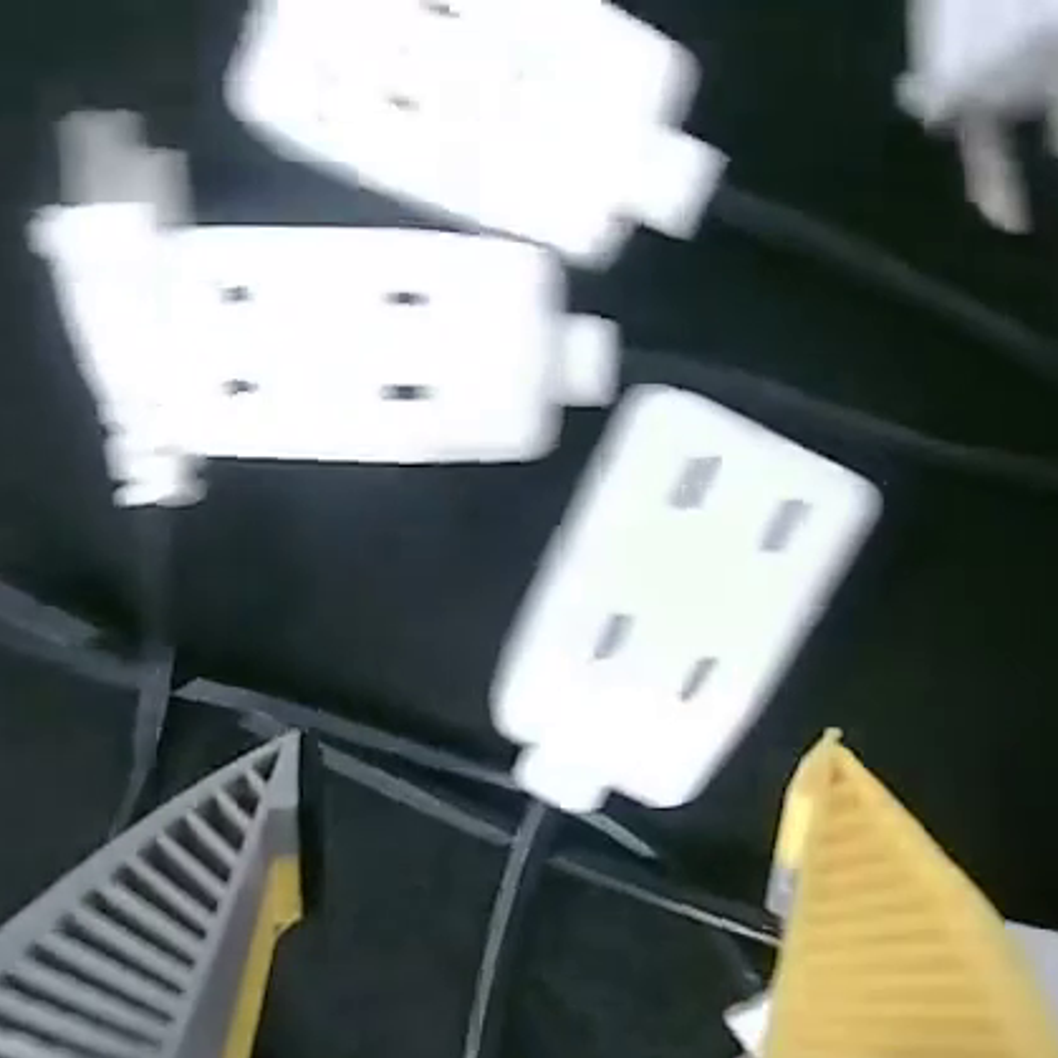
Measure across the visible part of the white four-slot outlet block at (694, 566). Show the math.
Real span ≈ 5.7 cm
Opposite edges: (572, 812), (764, 428)
Span in pixels = √((764 - 572)² + (812 - 428)²) = 429 px
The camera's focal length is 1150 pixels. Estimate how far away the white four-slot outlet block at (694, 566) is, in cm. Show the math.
Distance = focal length × real span / span in pixels = 1150 × 5.7 / 429 = 15.3 cm
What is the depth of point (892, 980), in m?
0.09
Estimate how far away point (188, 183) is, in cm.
16.9
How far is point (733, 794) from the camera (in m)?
0.16
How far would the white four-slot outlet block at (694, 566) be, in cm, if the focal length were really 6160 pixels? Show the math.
Distance = focal length × real span / span in pixels = 6160 × 5.7 / 429 = 81.8 cm
